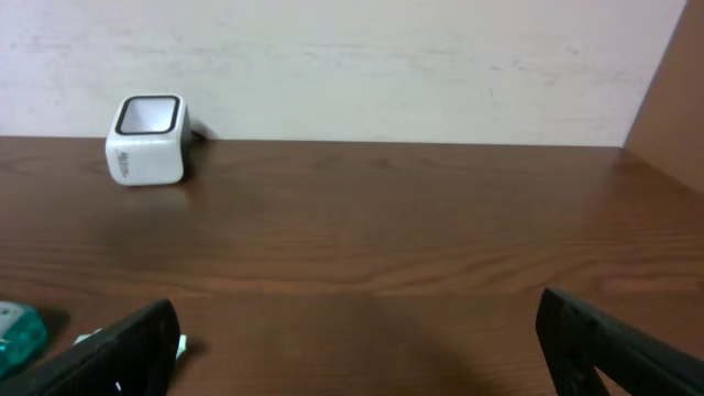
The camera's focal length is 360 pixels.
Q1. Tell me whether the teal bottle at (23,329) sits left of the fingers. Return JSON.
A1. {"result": true}

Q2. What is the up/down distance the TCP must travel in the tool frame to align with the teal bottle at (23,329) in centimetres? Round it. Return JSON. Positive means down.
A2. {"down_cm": 11}

